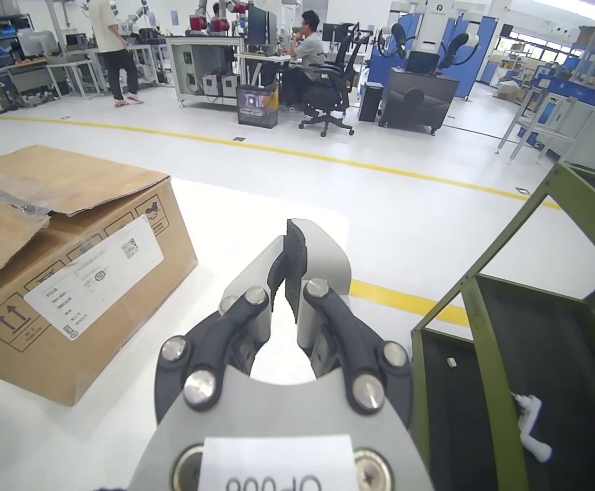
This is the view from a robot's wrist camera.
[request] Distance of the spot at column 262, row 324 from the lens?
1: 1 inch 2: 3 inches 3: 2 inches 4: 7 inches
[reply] 2: 3 inches
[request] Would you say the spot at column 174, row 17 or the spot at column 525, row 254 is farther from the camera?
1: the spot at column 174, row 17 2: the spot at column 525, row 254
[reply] 1: the spot at column 174, row 17
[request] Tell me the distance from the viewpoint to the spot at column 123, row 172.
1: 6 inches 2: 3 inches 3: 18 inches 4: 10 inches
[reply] 4: 10 inches
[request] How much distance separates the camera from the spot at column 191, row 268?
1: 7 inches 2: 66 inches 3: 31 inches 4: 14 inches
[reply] 4: 14 inches
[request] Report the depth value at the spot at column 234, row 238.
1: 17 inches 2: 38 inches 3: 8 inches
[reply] 1: 17 inches
